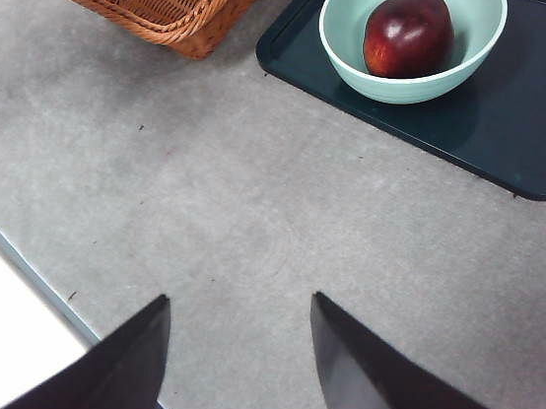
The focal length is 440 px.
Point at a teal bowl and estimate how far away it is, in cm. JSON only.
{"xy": [413, 83], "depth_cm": 28.4}
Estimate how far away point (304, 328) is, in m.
0.295
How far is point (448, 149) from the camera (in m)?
0.314
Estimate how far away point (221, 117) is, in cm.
38.6
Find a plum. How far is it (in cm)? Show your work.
Location: (409, 32)
Endpoints: (365, 34), (452, 34)
Size in pixels = 452 - 365 = 87 px
Actual size ~ 5.8 cm
Depth = focal length * actual size / size in pixels = 440 * 5.8 / 87 = 29.3 cm
